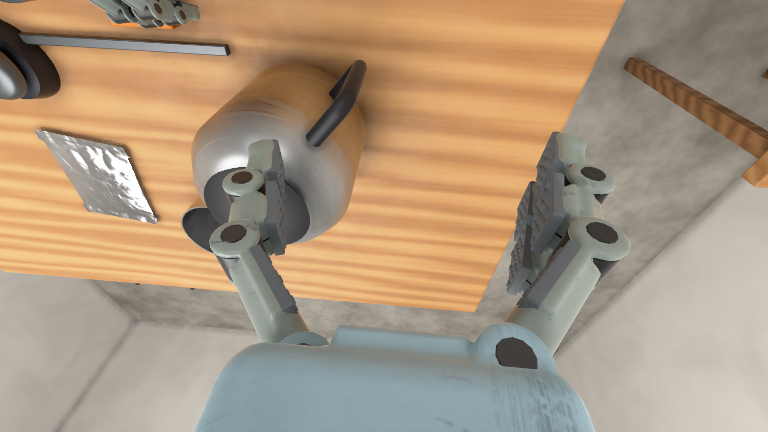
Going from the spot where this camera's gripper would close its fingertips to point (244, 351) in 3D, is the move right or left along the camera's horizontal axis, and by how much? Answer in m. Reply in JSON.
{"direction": "left", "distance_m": 0.036}

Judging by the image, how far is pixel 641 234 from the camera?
4.900 feet

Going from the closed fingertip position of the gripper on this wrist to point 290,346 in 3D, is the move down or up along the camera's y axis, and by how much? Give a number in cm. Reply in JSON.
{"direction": "down", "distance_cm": 4.9}

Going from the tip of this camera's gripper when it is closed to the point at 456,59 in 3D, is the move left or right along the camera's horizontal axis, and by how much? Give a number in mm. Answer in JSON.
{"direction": "right", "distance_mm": 76}

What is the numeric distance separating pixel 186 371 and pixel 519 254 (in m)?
3.008

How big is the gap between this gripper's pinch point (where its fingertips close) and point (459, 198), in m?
0.379

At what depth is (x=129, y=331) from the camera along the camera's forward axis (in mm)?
2572

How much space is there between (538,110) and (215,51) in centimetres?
41.2

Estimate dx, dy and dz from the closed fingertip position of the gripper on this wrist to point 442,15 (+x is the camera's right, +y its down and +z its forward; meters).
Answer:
(0.054, -0.196, 0.186)

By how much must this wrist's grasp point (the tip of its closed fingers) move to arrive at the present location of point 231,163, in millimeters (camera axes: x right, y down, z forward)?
(-149, -23, 130)

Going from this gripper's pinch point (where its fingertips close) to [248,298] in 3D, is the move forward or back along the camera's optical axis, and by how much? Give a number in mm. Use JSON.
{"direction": "back", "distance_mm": 58}

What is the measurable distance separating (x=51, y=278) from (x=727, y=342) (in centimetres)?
365.5

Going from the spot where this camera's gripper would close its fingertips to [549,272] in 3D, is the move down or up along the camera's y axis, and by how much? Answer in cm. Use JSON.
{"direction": "down", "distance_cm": 3.8}

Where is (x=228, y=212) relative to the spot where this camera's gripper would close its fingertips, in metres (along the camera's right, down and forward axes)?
(-0.160, 0.021, 0.146)

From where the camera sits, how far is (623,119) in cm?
111.0

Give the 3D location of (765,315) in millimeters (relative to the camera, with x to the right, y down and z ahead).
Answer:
(1417, 370, 1117)

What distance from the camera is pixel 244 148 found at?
0.879 feet

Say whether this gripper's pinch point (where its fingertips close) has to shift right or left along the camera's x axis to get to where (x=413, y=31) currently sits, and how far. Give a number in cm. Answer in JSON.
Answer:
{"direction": "right", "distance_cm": 2.3}

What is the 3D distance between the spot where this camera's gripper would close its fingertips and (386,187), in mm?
358

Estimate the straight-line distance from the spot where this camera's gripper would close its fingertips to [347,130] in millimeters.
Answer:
218
